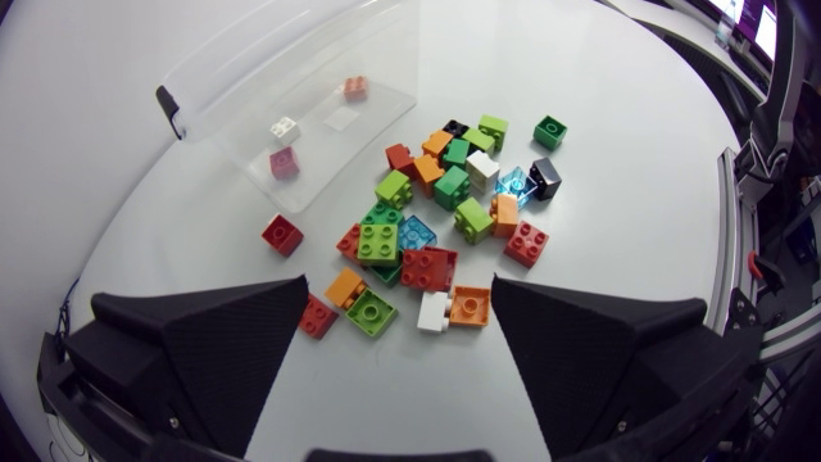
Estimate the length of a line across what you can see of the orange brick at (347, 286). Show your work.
Actual size ~ 3.1 cm
Endpoints: (334, 303), (357, 275)
Size in the image = sqrt((357 - 334)**2 + (303 - 275)**2) = 36 px
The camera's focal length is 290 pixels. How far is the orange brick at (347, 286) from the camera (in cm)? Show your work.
Distance = focal length * actual size / size in the image = 290 * 3.1 / 36 = 25.0 cm
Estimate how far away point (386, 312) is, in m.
0.24
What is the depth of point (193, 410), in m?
0.04
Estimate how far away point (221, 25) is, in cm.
41.5
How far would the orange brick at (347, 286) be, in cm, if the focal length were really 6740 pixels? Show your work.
Distance = focal length * actual size / size in the image = 6740 * 3.1 / 36 = 580.4 cm
